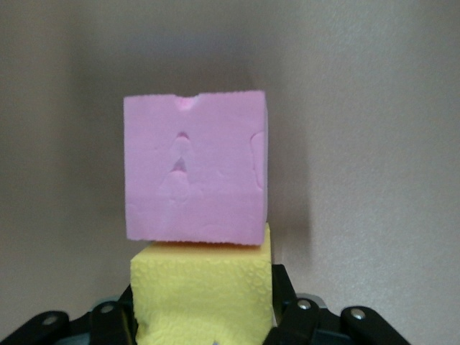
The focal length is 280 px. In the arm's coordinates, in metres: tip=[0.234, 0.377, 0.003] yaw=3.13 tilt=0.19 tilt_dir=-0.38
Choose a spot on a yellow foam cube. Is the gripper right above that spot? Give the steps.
Yellow foam cube: pixel (203, 291)
Going straight down, the gripper lands at: (213, 274)
Gap right in the picture ≈ 0.009 m, after correcting for the viewing angle (in raw pixels, the point is left of the landing spot)
Gap up in the picture ≈ 0.015 m, after correcting for the viewing angle (in raw pixels, the point is below the landing spot)
Picture right, in the arm's axes = (cos(yaw), sin(yaw)) = (cos(3.13), sin(3.13)) = (-1.000, 0.012)
Picture up, in the arm's axes = (-sin(yaw), cos(yaw)) = (-0.012, -1.000)
Move = gap right × picture right + gap up × picture up = 0.009 × (-1.000, 0.012) + 0.015 × (-0.012, -1.000) = (-0.009, -0.015) m
Target = tip + move = (0.234, 0.377) + (-0.009, -0.015) = (0.225, 0.362) m
Distance to move = √((-0.009)² + (-0.015)²) = 0.017 m
Lined up (within 0.02 m)? 0.017 < 0.02, so yes
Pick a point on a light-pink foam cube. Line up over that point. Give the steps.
Light-pink foam cube: pixel (195, 169)
Going straight down, the gripper lands at: (213, 274)
Gap right in the picture ≈ 0.005 m, after correcting for the viewing angle (in raw pixels, the point is left of the landing spot)
Gap up in the picture ≈ 0.064 m
Picture right, in the arm's axes = (cos(yaw), sin(yaw)) = (cos(3.13), sin(3.13)) = (-1.000, 0.012)
Picture up, in the arm's axes = (-sin(yaw), cos(yaw)) = (-0.012, -1.000)
Move = gap right × picture right + gap up × picture up = 0.005 × (-1.000, 0.012) + 0.064 × (-0.012, -1.000) = (-0.006, -0.064) m
Target = tip + move = (0.234, 0.377) + (-0.006, -0.064) = (0.228, 0.313) m
Distance to move = √((-0.006)² + (-0.064)²) = 0.064 m
Lined up before the move (within 0.02 m)? 0.064 ≥ 0.02, so no
